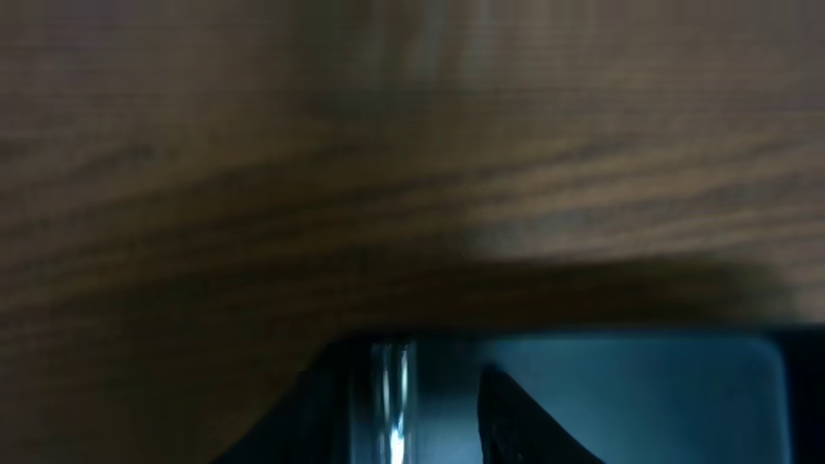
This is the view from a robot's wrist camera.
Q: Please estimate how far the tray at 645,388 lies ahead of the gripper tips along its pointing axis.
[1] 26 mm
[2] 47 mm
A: 2
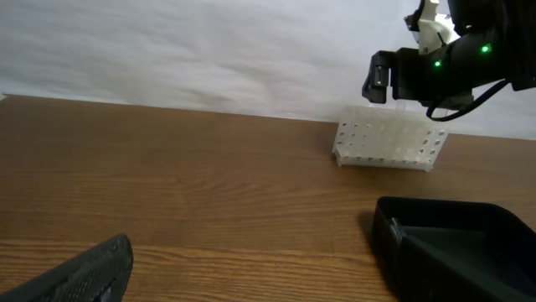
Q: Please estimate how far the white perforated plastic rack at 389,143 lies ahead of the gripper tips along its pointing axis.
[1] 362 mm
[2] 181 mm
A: 1
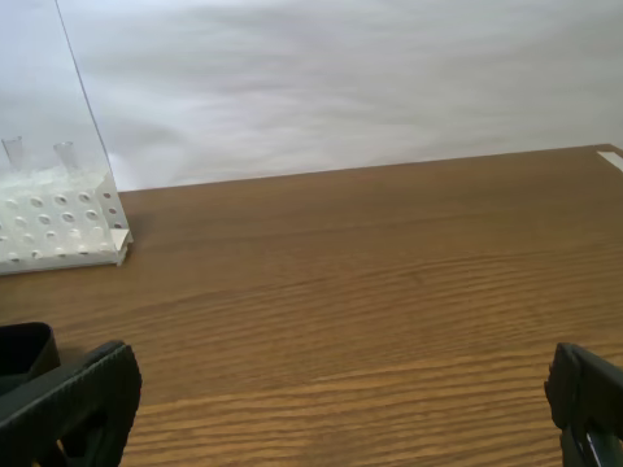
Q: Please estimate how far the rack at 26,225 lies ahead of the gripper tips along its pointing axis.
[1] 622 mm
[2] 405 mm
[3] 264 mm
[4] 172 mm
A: 3
